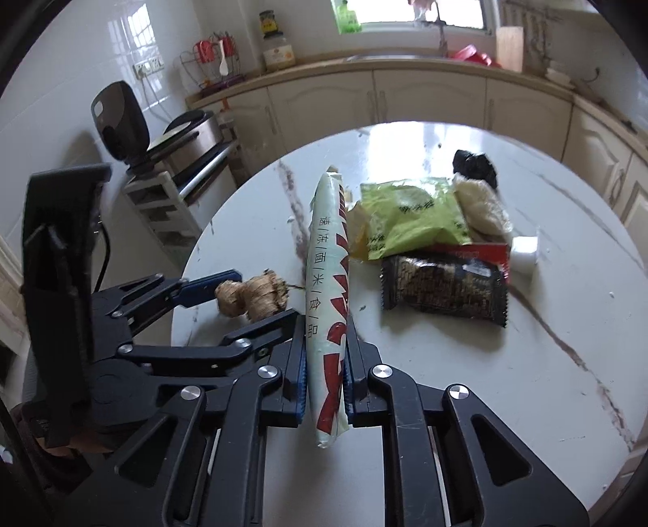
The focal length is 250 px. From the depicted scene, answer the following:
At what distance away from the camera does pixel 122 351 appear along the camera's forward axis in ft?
0.290

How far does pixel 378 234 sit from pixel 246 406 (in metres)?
0.158

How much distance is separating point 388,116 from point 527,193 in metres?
0.784

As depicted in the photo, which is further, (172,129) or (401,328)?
(172,129)

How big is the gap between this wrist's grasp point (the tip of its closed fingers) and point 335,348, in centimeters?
3.4

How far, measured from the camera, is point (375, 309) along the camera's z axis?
0.173 meters

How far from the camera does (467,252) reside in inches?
6.55

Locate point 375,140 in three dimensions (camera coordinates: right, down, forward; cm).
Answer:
(8.6, -18.9, 35.7)

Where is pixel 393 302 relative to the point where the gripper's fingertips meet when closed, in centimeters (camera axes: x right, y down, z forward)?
(5.0, -0.8, 3.7)

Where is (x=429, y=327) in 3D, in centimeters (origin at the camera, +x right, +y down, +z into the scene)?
(7.4, 4.5, 15.5)

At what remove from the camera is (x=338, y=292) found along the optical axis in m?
0.106

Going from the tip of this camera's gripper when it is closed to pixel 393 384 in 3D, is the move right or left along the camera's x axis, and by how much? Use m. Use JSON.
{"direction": "right", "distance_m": 0.023}

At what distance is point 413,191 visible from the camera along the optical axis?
192mm

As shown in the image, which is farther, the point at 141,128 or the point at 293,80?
the point at 293,80

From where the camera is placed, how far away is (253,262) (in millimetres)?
228

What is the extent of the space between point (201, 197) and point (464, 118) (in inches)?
41.35

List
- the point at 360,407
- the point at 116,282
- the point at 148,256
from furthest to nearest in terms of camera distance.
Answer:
the point at 148,256, the point at 116,282, the point at 360,407

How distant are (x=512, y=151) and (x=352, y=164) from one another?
10.67 inches

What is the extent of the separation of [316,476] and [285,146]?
116.4 cm

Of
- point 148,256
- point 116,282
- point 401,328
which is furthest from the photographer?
point 148,256

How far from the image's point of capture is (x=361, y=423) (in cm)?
6.8

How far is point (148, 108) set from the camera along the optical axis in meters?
0.759

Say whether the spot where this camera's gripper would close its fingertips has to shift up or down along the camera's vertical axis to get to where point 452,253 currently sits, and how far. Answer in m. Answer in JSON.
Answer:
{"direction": "up", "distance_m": 0.042}

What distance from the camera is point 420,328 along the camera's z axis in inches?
6.16

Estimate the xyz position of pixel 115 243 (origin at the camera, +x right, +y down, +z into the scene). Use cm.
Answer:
(-80.5, -6.9, 73.5)

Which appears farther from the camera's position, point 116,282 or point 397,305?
point 116,282

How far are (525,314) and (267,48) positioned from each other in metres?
1.607
